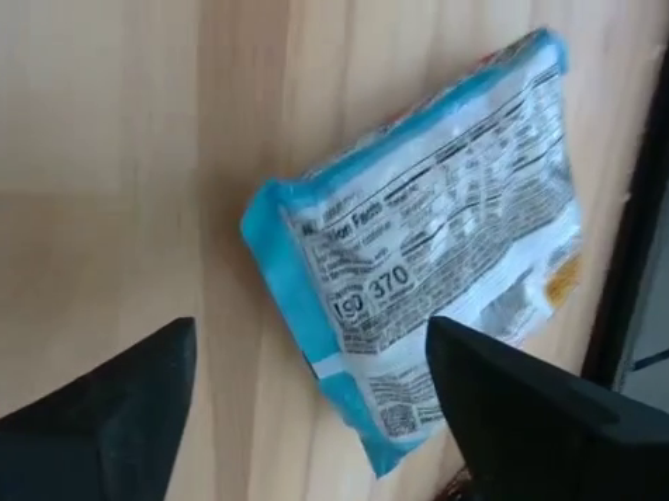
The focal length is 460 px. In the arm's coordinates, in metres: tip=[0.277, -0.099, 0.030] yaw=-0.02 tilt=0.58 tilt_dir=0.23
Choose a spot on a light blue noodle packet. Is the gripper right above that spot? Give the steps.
Light blue noodle packet: pixel (425, 229)
Going straight down, the gripper lands at: (233, 290)
Gap right in the image ≈ 0.053 m
Gap up in the image ≈ 0.019 m
Image right, in the arm's axes = (cos(yaw), sin(yaw)) = (cos(-0.02), sin(-0.02)) = (1.000, -0.020)
Image up, in the arm's axes = (-sin(yaw), cos(yaw)) = (0.020, 1.000)
Move = gap right × image right + gap up × image up = 0.053 × (1.000, -0.020) + 0.019 × (0.020, 1.000) = (0.053, 0.018) m
Target = tip + move = (0.277, -0.099) + (0.053, 0.018) = (0.330, -0.081) m
Length of the move = √(0.053² + 0.018²) = 0.056 m
Lined up (within 0.02 m)? 0.056 ≥ 0.02, so no
